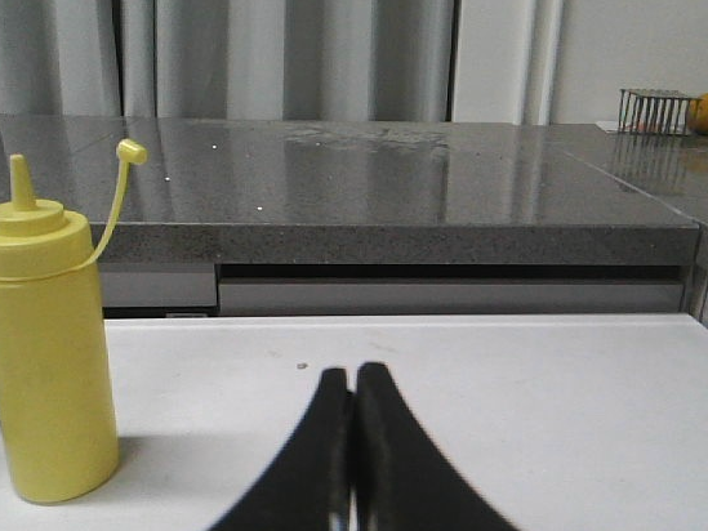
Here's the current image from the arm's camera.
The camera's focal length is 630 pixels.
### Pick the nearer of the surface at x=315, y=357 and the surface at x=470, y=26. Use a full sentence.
For the surface at x=315, y=357 versus the surface at x=470, y=26, closer to the camera is the surface at x=315, y=357.

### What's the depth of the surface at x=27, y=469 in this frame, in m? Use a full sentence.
Seen from the camera, the surface at x=27, y=469 lies at a depth of 0.368 m.

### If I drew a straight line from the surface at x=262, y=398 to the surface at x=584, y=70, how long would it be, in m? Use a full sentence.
The distance from the surface at x=262, y=398 to the surface at x=584, y=70 is 0.972 m.

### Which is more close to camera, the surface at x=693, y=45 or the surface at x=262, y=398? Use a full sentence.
In the depth comparison of the surface at x=693, y=45 and the surface at x=262, y=398, the closer one is the surface at x=262, y=398.

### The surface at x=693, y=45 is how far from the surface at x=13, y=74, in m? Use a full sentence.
The straight-line distance between the surface at x=13, y=74 and the surface at x=693, y=45 is 1.228 m.

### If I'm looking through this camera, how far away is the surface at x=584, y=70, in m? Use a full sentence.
From the viewpoint of this photo, the surface at x=584, y=70 is 1.178 m away.

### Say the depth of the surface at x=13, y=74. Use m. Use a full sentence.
In camera coordinates, the surface at x=13, y=74 has a depth of 1.102 m.

